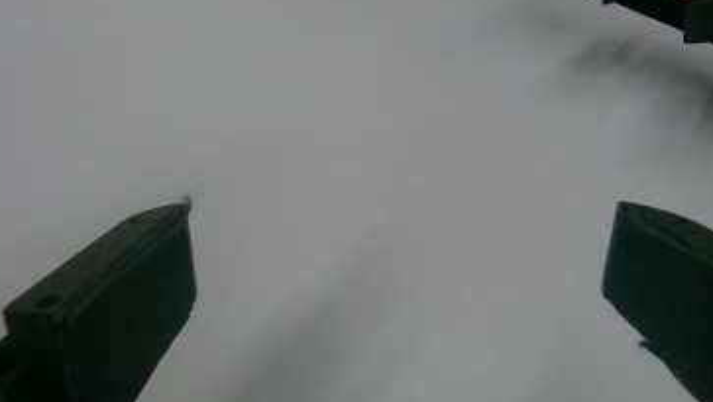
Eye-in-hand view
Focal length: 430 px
Range to the spot at pixel (x=423, y=126)? Use inches.
Answer: 9.7
How far away does the spot at pixel (x=46, y=253) sit from the point where this was shot? Use inches.
Answer: 6.1
The spot at pixel (x=46, y=253) from the spot at pixel (x=232, y=28), distance? Use inches.
Answer: 7.2
Estimate the true distance between the spot at pixel (x=668, y=326) and the spot at pixel (x=423, y=126). Use inches.
Answer: 7.2
Give me the range from the camera to the spot at pixel (x=116, y=183). Use inches.
Answer: 7.1
As seen in the photo, which lies farther from the camera: the spot at pixel (x=378, y=295) or the spot at pixel (x=668, y=326)?
Answer: spot at pixel (x=378, y=295)
quick q: the spot at pixel (x=67, y=134) under 3.8 in from the cam? Write 1 for yes and 0 for no.
Answer: 0
Looking at this photo, what's the depth of the spot at pixel (x=232, y=28)? Use inches.
Answer: 10.8
